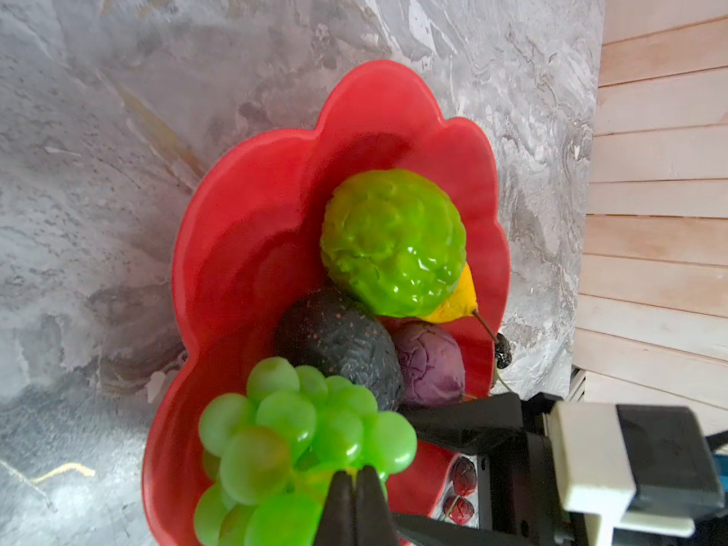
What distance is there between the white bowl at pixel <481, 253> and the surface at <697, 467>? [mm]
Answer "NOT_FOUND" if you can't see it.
NOT_FOUND
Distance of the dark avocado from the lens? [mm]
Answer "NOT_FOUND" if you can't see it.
I'd say 171 mm.
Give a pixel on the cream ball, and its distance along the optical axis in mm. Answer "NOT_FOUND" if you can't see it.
NOT_FOUND
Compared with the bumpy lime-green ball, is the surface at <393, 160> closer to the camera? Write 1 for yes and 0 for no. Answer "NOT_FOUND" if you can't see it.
0
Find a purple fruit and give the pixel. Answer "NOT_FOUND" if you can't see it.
<429, 363>
